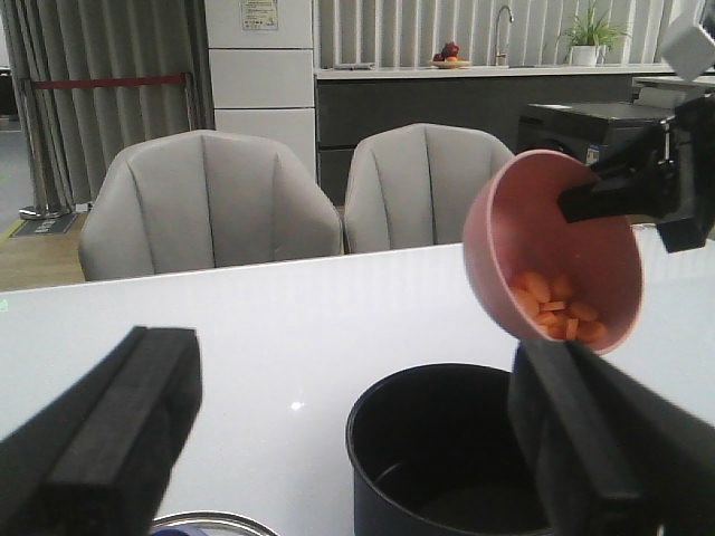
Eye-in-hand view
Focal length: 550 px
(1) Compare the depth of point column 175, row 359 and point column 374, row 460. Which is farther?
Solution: Point column 374, row 460.
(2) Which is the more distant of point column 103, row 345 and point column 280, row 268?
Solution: Point column 280, row 268.
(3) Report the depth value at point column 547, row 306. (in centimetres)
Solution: About 37.4 centimetres.
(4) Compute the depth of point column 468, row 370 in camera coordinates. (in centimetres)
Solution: About 44.1 centimetres.
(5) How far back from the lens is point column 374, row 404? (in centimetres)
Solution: About 42.3 centimetres.
